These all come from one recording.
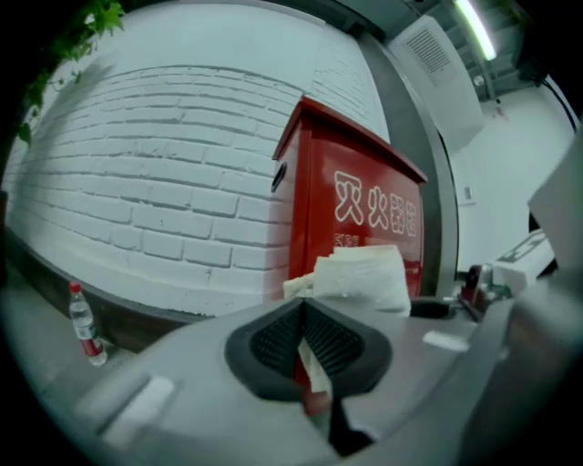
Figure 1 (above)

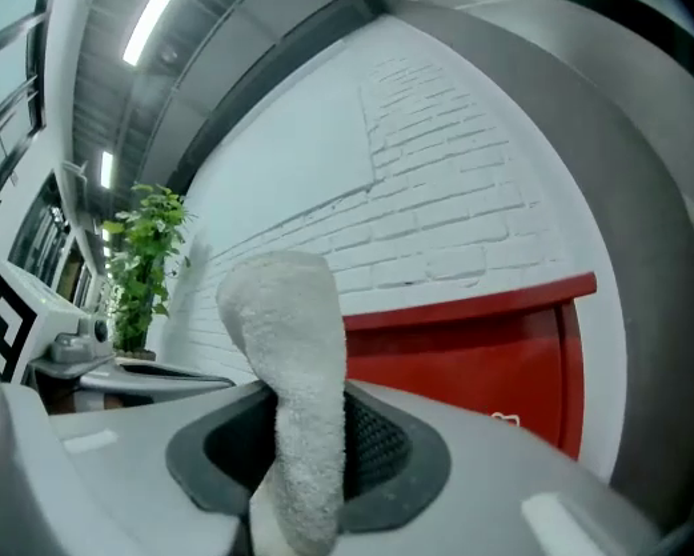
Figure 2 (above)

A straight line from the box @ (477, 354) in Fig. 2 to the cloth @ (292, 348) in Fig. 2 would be 17 centimetres long.
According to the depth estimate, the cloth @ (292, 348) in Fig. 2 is 6 centimetres from the camera.
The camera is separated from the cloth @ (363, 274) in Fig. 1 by 9 centimetres.
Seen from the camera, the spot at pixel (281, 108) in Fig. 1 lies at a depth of 39 centimetres.
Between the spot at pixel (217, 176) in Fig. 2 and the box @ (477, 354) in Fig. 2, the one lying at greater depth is the spot at pixel (217, 176) in Fig. 2.
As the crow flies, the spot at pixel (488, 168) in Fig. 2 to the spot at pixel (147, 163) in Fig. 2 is 406 centimetres.
